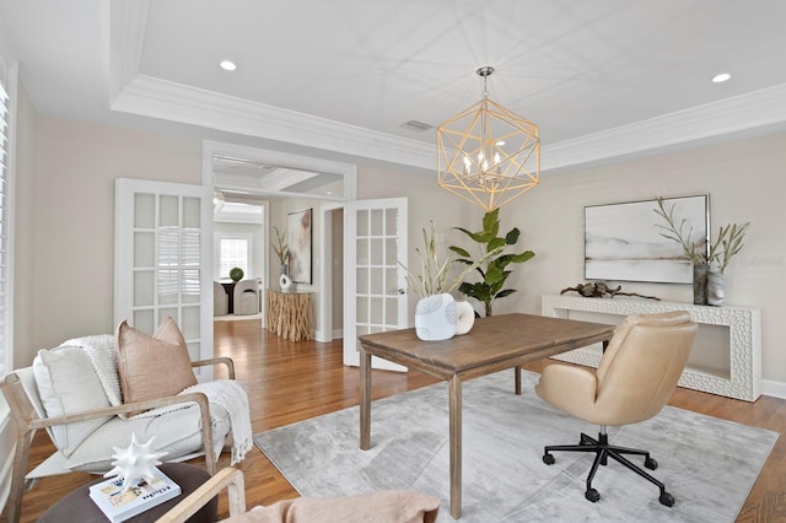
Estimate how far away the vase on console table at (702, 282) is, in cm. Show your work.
Edge pixels: (701, 263), (699, 305)
True size: about 39.6 cm
Apparent size = sqrt((701 - 699)^2 + (305 - 263)^2) = 42 px
Focal length: about 390 px
Distance from the camera = focal length * true size / apparent size = 390 * 39.6 / 42 = 367.7 cm
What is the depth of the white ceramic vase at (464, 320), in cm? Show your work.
Edge pixels: (465, 300), (464, 334)
True size: about 22.3 cm
Apparent size = sqrt((465 - 464)^2 + (334 - 300)^2) = 34 px
Distance from the camera = focal length * true size / apparent size = 390 * 22.3 / 34 = 255.8 cm
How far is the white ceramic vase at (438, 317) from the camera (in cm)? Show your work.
Edge pixels: (435, 293), (435, 341)
True size: about 29.1 cm
Apparent size = 341 - 293 = 48 px
Distance from the camera = focal length * true size / apparent size = 390 * 29.1 / 48 = 236.4 cm
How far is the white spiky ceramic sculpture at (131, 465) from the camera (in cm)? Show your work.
Edge pixels: (151, 437), (124, 491)
True size: about 20.8 cm
Apparent size = sqrt((151 - 124)^2 + (491 - 437)^2) = 60 px
Distance from the camera = focal length * true size / apparent size = 390 * 20.8 / 60 = 135.2 cm
